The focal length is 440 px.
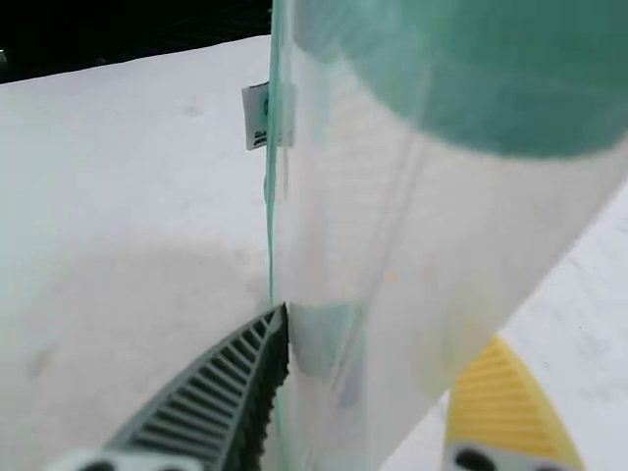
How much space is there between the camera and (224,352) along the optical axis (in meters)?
0.10

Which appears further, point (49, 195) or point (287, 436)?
point (49, 195)

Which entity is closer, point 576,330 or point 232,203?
point 576,330

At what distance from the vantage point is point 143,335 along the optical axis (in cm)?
24.7

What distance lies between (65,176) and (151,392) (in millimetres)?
189

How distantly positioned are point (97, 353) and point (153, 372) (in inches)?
1.33

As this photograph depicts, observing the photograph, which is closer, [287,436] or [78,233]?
[287,436]

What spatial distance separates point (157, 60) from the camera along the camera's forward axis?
1.431 ft

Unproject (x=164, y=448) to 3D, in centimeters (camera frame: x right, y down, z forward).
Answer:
(-2.6, 3.7, 7.7)

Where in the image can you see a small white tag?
(257, 117)

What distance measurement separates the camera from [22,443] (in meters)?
0.21

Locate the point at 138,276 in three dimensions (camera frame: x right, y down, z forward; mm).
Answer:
(-107, 25, 272)

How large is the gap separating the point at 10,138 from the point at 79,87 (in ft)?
0.26

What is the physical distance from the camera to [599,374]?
23.7cm

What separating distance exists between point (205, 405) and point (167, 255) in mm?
208

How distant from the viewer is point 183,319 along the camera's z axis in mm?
253

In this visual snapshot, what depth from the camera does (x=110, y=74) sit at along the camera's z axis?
1.374 feet

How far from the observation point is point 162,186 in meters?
0.32
